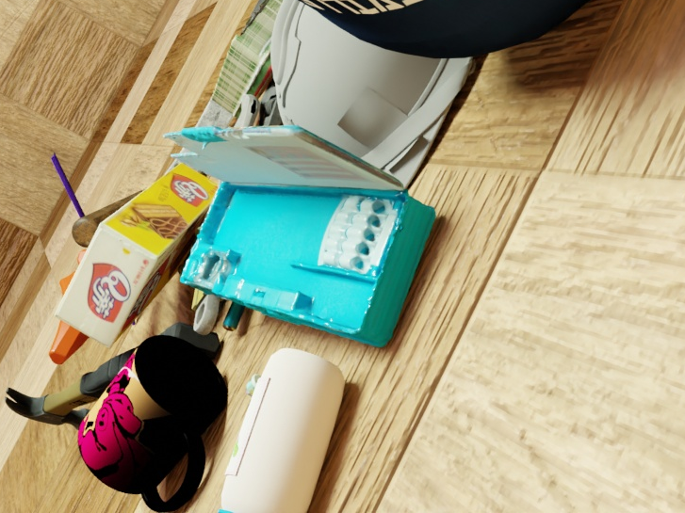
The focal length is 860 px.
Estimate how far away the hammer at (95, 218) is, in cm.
97.6
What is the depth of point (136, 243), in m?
0.84
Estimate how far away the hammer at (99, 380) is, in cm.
85.1
